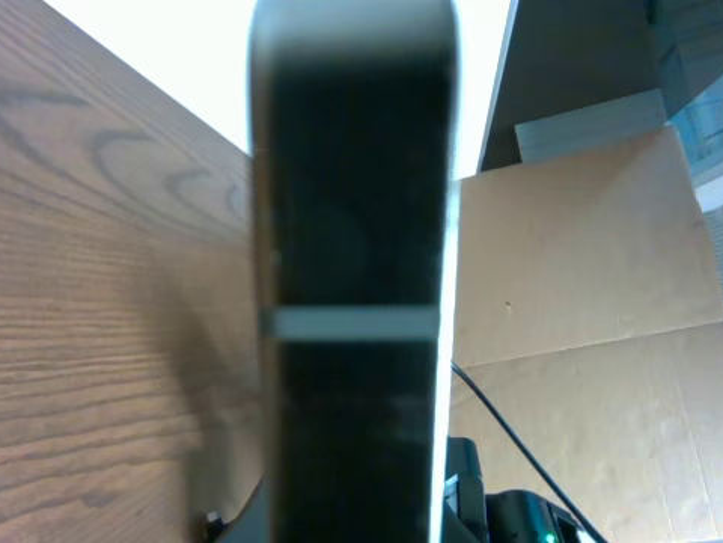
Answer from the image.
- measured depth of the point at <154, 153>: 46.1 centimeters
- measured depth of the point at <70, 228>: 32.9 centimeters
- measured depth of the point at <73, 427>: 29.5 centimeters
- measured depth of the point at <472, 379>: 105.0 centimeters
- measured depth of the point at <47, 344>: 28.9 centimeters
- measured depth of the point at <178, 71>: 47.4 centimeters
